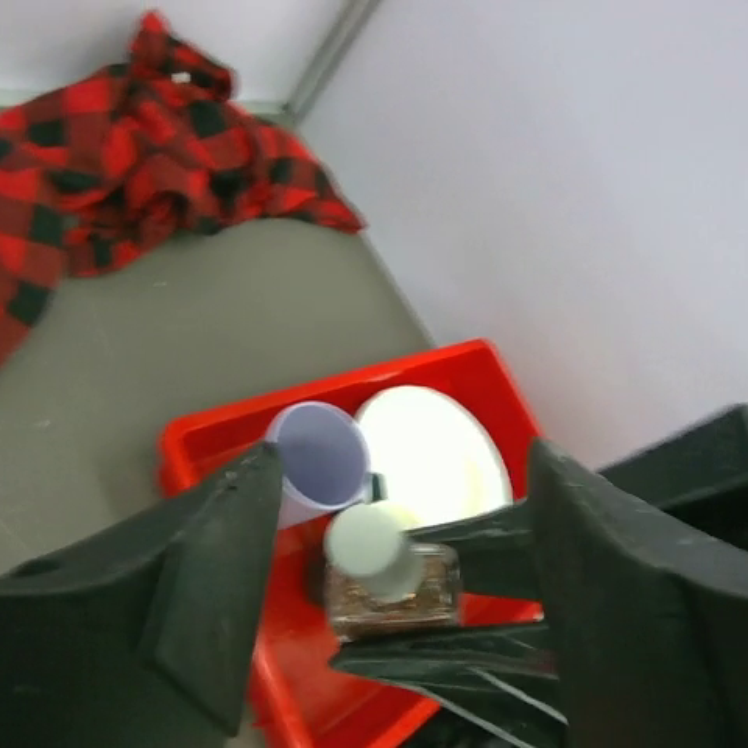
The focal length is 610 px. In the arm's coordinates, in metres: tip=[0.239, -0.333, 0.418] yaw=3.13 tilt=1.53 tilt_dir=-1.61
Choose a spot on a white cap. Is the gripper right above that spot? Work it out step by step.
White cap: at (366, 544)
Where the gripper would land: (63, 693)
Error right in the image: about -0.008 m, ignoring height (the point only appears right of the landing spot because of the viewpoint)
Error up in the image: about -0.024 m, ignoring height (the point only appears above the landing spot because of the viewpoint)
Image right, in the arm's axes = (cos(yaw), sin(yaw)) = (cos(3.13), sin(3.13)) = (-1.000, 0.012)
Image up, in the arm's axes = (-sin(yaw), cos(yaw)) = (-0.012, -1.000)
Move = error right * image right + error up * image up = -0.008 * (-1.000, 0.012) + (-0.024) * (-0.012, -1.000) = (0.008, 0.024) m
Goal = tip + move = (0.239, -0.333) + (0.008, 0.024) = (0.247, -0.309) m
Distance to move = sqrt(0.008^2 + 0.024^2) = 0.025 m
Lined up (within 0.02 m)? 0.025 >= 0.02, so no
